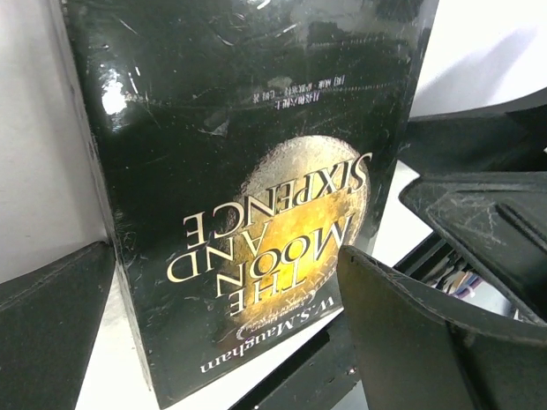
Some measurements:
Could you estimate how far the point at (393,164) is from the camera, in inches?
About 8.5 inches.
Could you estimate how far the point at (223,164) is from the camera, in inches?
About 5.6 inches.
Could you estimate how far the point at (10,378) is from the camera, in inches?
About 3.0 inches.
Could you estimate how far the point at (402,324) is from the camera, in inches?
About 3.6 inches.
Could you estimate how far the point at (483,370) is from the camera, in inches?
About 2.5 inches.
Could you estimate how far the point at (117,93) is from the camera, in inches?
About 4.3 inches.
